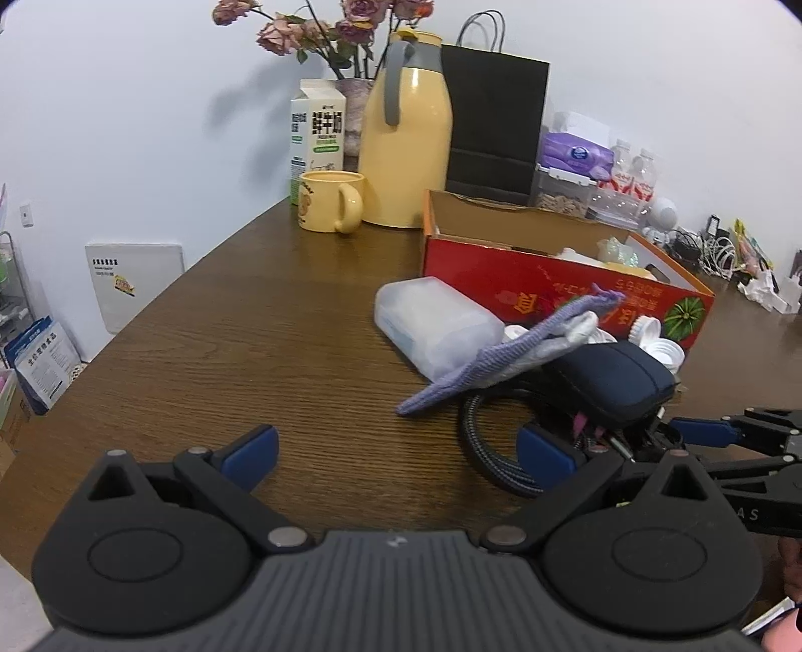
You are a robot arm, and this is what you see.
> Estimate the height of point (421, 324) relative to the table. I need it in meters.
0.037 m.
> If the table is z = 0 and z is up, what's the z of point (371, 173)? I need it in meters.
0.079 m.
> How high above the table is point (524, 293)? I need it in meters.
0.036 m.
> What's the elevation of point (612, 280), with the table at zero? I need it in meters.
0.062 m.
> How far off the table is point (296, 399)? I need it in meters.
0.000 m.
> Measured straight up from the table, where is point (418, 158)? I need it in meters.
0.110 m.
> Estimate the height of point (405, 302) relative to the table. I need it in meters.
0.039 m.
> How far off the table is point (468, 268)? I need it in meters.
0.052 m.
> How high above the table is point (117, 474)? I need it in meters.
0.095 m.
